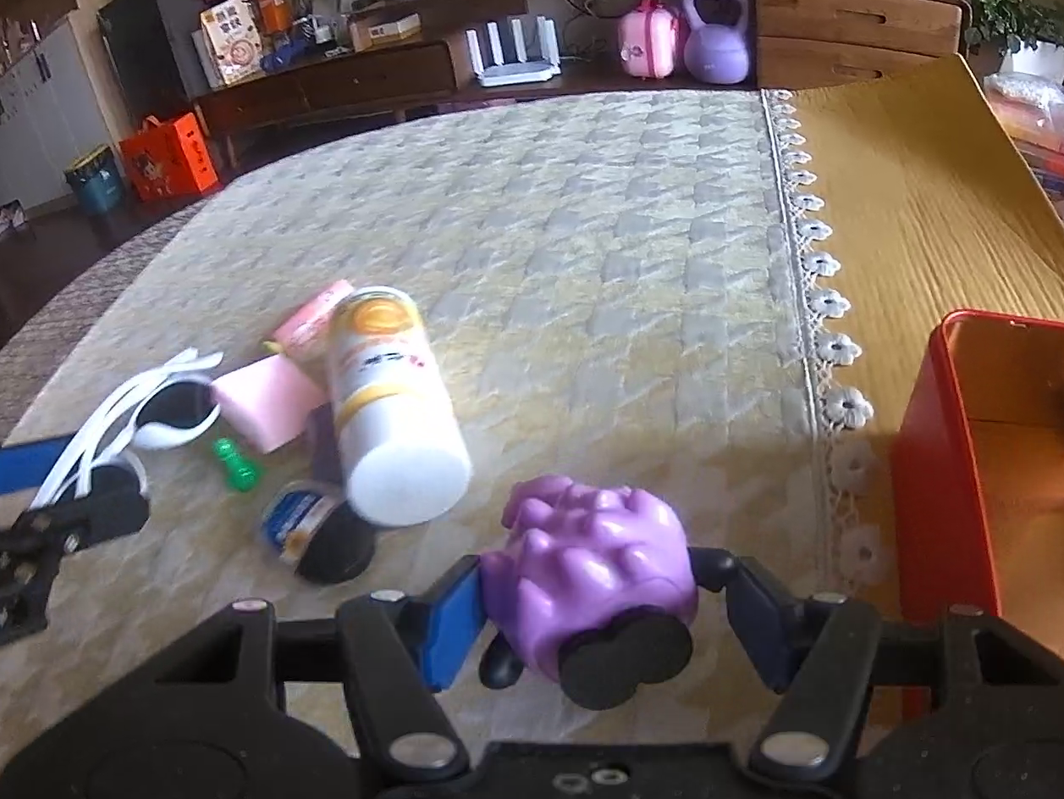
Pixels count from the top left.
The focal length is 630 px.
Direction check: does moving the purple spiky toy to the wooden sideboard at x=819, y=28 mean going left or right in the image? Right.
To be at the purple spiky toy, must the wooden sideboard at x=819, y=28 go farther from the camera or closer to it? Closer.
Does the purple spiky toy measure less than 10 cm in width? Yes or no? Yes.
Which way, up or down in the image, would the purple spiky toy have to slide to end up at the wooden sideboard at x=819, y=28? Up.
